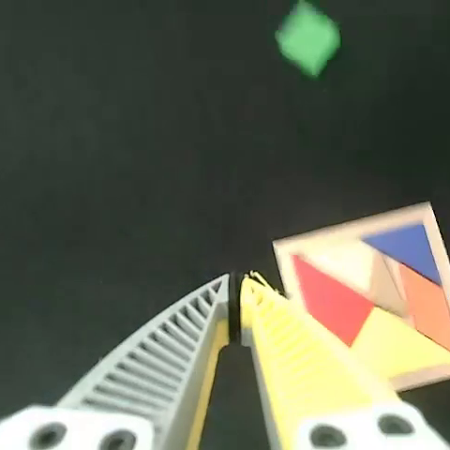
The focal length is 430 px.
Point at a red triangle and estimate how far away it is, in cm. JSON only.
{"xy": [338, 308], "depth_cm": 31.5}
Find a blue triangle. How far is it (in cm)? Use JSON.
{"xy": [405, 244], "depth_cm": 32.1}
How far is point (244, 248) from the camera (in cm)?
32.2
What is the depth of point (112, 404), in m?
0.08
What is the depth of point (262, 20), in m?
0.34
